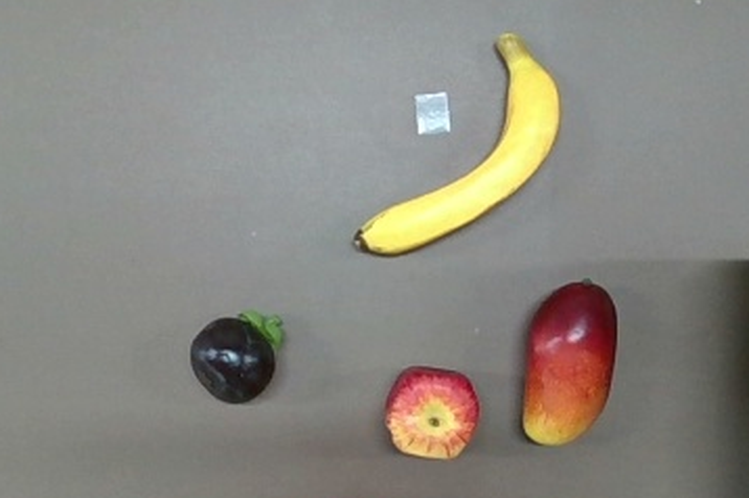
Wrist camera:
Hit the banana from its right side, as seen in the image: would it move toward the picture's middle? yes
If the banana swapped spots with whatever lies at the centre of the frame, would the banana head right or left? left
